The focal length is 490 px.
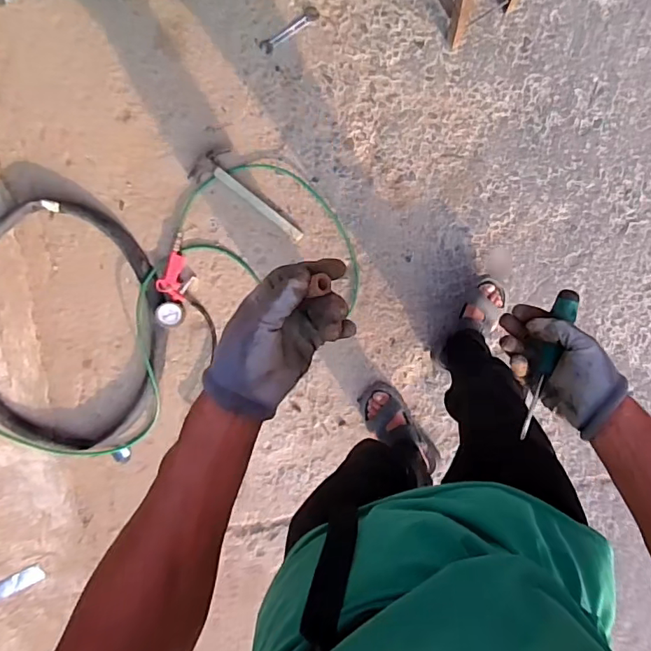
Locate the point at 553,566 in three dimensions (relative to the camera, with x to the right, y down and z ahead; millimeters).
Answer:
(234, 241, 472)

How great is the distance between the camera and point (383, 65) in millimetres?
1254

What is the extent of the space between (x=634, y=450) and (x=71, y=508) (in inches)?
59.57

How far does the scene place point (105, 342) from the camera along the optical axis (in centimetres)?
149.4

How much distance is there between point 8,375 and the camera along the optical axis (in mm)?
1506

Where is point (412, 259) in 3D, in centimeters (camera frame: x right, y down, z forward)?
(25.1, -18.6, 130.0)

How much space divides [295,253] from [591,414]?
101.4cm

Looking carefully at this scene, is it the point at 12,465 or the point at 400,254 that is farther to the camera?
the point at 12,465

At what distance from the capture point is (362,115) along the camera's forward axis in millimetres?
1285

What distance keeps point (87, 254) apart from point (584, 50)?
4.744 feet

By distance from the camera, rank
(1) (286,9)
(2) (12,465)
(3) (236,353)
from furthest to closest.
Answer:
(2) (12,465) → (1) (286,9) → (3) (236,353)

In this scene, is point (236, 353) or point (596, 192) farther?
point (596, 192)

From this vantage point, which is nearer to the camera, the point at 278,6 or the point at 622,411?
the point at 622,411

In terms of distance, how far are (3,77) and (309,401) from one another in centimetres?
119.4

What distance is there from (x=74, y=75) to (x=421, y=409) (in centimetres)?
130.8

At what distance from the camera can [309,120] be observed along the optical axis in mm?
1321

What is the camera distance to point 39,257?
1505mm

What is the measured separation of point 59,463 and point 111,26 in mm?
1183

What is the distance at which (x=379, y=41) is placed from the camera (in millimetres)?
1250

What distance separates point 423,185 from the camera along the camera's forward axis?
126.5cm

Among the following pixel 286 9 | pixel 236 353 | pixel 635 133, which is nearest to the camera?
pixel 236 353

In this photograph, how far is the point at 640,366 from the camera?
122.4 centimetres

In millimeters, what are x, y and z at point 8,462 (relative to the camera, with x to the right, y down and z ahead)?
(-785, 342, 1501)
